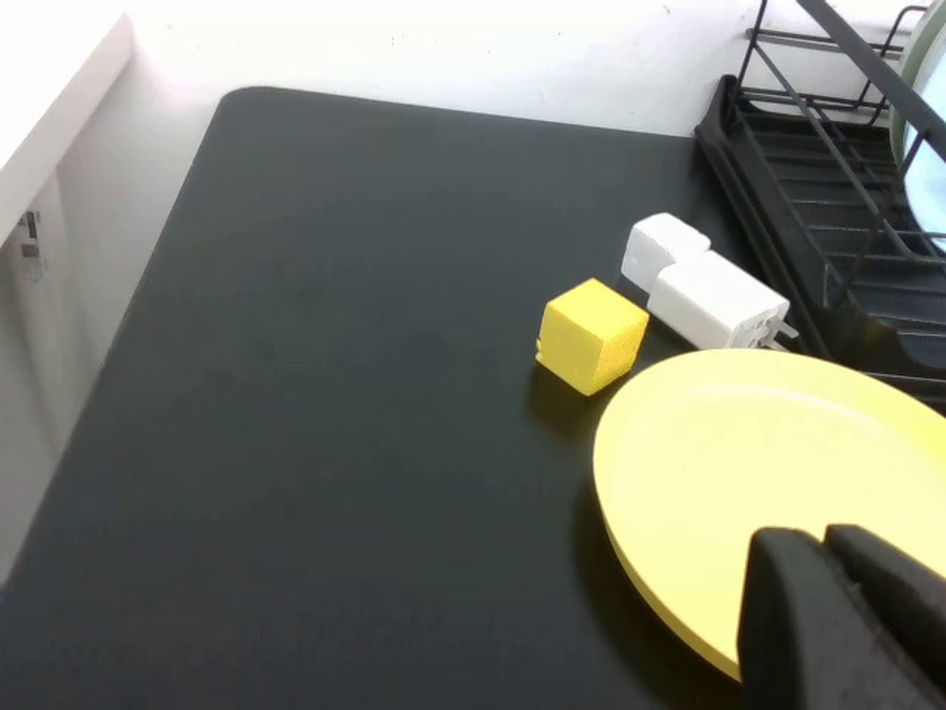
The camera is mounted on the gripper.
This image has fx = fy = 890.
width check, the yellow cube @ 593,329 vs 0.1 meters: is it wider no
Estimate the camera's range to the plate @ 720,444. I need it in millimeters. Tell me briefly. The plate @ 720,444 is at a depth of 410 millimeters.
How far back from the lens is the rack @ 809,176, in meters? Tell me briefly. Looking through the camera, the rack @ 809,176 is about 0.623 meters away.
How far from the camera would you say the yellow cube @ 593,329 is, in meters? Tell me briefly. Looking through the camera, the yellow cube @ 593,329 is about 0.417 meters away.
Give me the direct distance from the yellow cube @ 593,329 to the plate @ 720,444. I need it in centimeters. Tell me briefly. A string stretched from the yellow cube @ 593,329 to the plate @ 720,444 would measure 7.8 centimeters.
